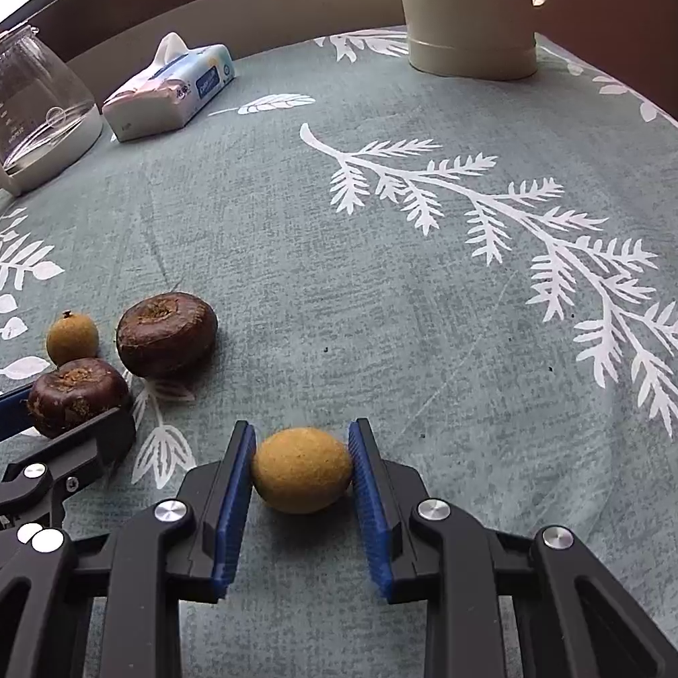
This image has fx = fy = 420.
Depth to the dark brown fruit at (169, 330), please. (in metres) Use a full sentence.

The estimated depth of the dark brown fruit at (169, 330) from the camera is 0.150m.

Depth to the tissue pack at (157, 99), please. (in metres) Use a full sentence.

The estimated depth of the tissue pack at (157, 99) from the camera is 0.325m.

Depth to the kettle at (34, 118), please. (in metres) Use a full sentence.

The estimated depth of the kettle at (34, 118) from the camera is 0.369m.

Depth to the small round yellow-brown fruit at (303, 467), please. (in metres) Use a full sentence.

The estimated depth of the small round yellow-brown fruit at (303, 467) from the camera is 0.106m.

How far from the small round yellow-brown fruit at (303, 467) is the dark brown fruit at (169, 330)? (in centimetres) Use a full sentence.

The distance of the dark brown fruit at (169, 330) from the small round yellow-brown fruit at (303, 467) is about 7.6cm.

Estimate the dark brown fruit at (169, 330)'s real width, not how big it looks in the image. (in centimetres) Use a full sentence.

The span of the dark brown fruit at (169, 330) from edge to edge is 4.2cm.

